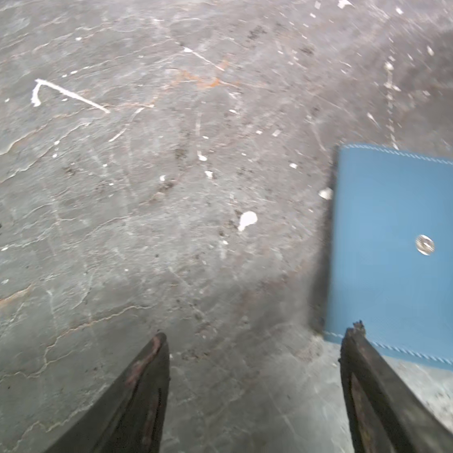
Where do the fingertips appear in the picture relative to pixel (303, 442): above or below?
In the picture, the fingertips are above pixel (303, 442).
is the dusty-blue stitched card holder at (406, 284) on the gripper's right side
yes
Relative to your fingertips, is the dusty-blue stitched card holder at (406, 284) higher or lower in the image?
In the image, the dusty-blue stitched card holder at (406, 284) appears higher than the fingertips.
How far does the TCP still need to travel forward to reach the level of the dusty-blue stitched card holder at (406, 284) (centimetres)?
I'd say 3.9cm.
